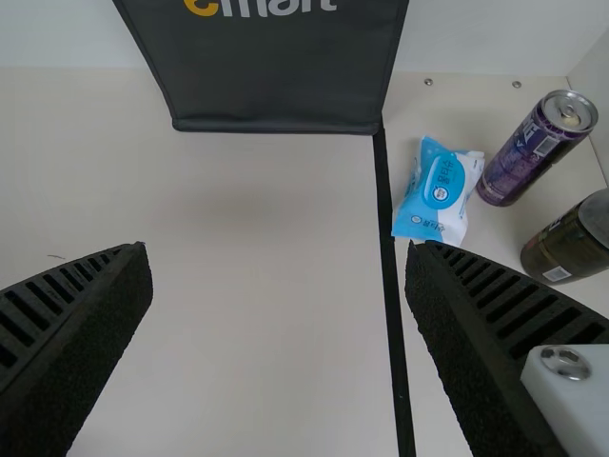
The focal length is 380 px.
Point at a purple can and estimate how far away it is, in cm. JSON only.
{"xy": [532, 149], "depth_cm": 39.8}
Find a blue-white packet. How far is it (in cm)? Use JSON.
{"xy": [442, 190], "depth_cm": 44.2}
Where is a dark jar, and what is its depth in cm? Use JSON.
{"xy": [575, 237], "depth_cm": 37.5}
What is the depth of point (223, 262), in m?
0.459
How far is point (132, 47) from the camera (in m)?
0.561
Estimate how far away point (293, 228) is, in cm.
48.0
